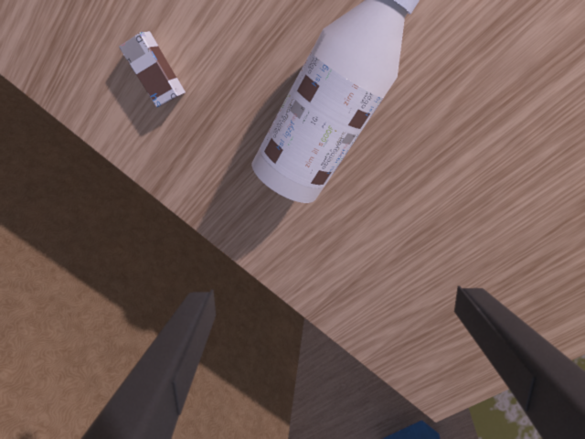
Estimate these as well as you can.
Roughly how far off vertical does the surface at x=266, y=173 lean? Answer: 57 deg
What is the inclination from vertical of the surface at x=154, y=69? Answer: 89 deg
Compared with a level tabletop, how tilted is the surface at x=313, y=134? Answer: 1 deg
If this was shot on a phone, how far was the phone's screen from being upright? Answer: 61 deg
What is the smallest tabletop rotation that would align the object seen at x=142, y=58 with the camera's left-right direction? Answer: 63 deg
